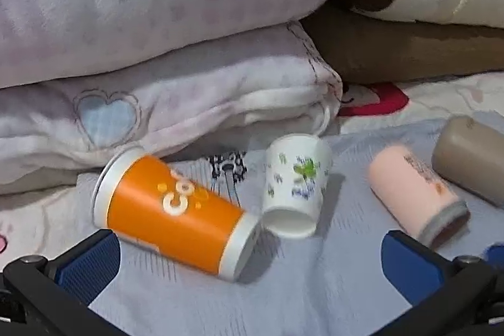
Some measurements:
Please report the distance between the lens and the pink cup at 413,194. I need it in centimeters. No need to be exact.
Around 38 cm
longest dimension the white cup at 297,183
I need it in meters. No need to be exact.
Around 0.10 m
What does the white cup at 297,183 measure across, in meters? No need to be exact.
Around 0.06 m
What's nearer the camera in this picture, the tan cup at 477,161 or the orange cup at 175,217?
The orange cup
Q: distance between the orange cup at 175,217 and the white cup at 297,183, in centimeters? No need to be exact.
Around 11 cm
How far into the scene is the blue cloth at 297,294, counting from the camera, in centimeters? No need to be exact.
Around 34 cm
